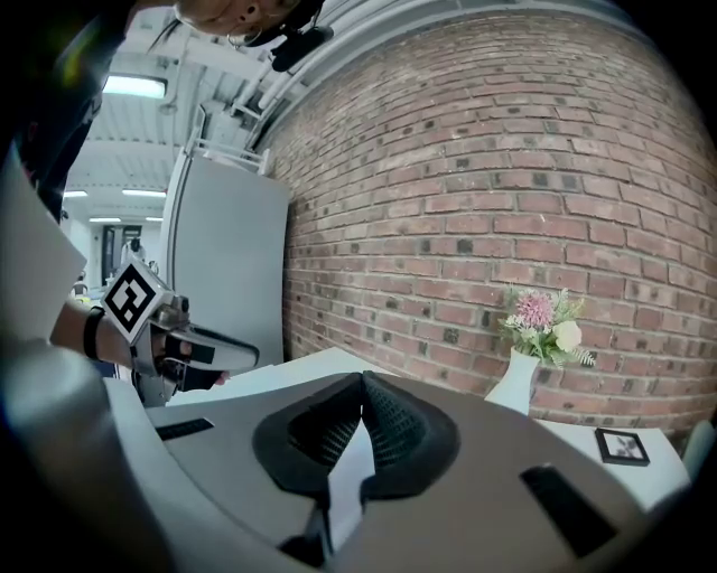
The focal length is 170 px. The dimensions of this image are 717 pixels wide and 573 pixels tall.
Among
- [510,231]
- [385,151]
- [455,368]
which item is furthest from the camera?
[385,151]

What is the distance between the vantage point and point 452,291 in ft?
1.38

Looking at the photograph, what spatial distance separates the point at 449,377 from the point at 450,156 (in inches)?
25.42

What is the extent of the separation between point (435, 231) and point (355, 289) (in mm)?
336

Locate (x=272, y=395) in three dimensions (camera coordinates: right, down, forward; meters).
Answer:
(-0.044, 0.053, 0.068)

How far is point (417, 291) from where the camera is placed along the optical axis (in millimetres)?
480

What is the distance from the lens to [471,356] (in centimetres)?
38.6

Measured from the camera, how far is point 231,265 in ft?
2.10

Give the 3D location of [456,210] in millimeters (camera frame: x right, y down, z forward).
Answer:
(252, -203, 405)

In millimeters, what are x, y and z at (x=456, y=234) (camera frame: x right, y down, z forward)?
(250, -138, 412)

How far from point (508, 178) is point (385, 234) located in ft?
1.28

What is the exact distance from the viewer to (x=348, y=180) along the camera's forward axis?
63.8 cm

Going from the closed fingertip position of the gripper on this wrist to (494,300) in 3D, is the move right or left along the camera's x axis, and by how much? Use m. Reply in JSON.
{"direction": "right", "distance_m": 0.329}

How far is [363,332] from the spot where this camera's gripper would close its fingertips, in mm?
512

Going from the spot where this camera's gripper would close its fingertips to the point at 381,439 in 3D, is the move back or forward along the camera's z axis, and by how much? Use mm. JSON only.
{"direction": "back", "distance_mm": 33}

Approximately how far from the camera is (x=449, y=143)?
1.294ft

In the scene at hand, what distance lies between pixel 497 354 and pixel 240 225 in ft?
3.41

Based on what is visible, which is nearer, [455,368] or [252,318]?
[455,368]

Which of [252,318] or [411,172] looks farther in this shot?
[252,318]

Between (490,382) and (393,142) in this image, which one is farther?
(393,142)

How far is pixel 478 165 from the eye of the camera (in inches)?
13.96

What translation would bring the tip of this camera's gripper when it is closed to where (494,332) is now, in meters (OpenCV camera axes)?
(0.334, 0.065, 0.247)

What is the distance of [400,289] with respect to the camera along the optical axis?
1.680 ft

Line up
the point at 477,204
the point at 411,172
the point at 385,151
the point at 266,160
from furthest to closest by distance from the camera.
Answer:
the point at 266,160
the point at 385,151
the point at 411,172
the point at 477,204

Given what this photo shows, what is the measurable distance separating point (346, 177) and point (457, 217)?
490 mm

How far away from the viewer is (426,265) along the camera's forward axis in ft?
1.52

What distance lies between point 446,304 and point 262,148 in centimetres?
233.3
